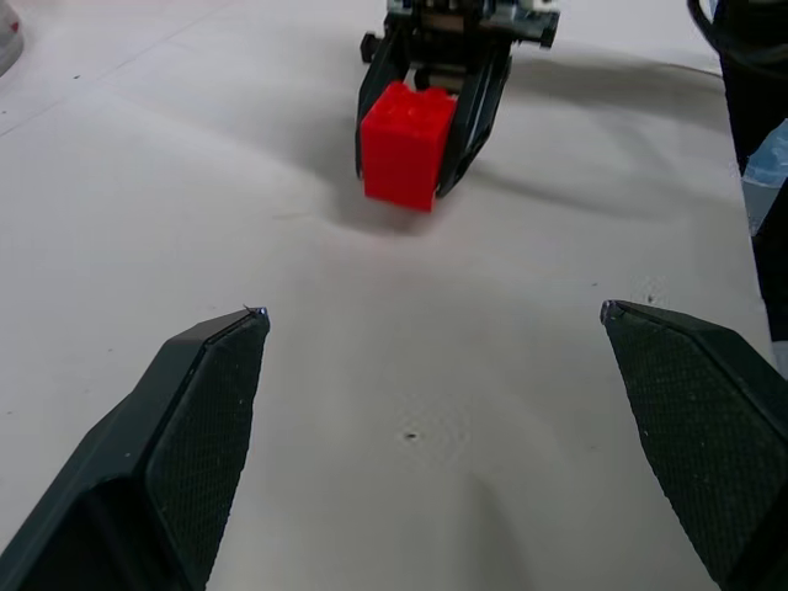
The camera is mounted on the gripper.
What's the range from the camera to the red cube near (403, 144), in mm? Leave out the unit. 183
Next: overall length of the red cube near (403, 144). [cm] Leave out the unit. 4.6
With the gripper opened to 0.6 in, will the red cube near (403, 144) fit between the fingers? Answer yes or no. no
